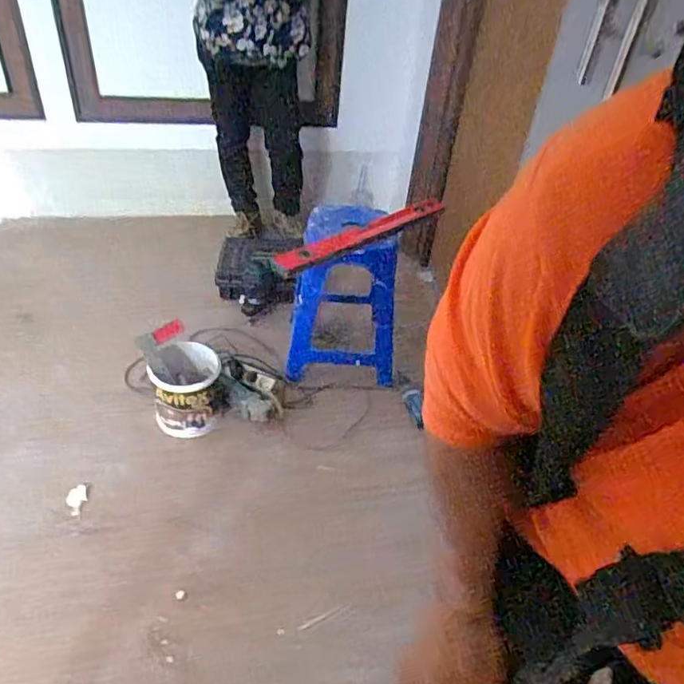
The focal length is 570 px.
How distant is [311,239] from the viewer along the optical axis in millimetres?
1507

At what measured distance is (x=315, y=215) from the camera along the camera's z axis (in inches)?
59.12

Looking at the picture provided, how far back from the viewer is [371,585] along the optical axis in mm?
1204

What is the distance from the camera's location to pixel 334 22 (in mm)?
2044

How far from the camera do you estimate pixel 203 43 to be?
164.1 centimetres

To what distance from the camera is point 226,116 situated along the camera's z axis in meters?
1.90

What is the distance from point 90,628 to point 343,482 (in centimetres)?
61.7

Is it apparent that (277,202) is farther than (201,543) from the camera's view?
Yes

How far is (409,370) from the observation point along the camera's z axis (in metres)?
1.64

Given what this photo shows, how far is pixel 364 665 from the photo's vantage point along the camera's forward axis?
3.567ft

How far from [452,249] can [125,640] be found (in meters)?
1.22

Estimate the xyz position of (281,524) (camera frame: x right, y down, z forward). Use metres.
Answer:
(-0.140, 0.421, 1.319)

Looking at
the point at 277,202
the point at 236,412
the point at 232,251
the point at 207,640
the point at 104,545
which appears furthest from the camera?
the point at 277,202

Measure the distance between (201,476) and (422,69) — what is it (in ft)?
5.95

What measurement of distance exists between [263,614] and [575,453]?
1026 millimetres

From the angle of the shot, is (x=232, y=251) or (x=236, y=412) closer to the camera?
(x=236, y=412)

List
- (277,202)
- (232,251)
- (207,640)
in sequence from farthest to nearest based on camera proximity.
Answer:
(277,202), (232,251), (207,640)

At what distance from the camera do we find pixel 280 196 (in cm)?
218.0

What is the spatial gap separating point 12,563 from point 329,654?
67.9cm

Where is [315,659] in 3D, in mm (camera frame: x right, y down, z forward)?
(-51, 609, 1095)

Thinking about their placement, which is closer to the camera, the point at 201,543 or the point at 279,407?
the point at 201,543

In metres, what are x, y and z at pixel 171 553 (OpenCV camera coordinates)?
(-0.367, 0.457, 1.237)

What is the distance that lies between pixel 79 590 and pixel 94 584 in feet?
0.09
